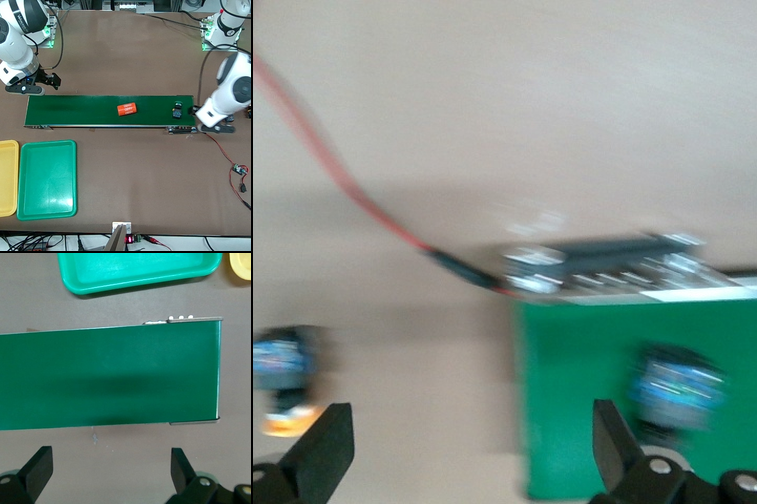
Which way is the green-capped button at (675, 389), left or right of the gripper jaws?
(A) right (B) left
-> A
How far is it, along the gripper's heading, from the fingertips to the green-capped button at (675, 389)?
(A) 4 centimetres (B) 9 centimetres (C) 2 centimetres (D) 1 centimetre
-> B
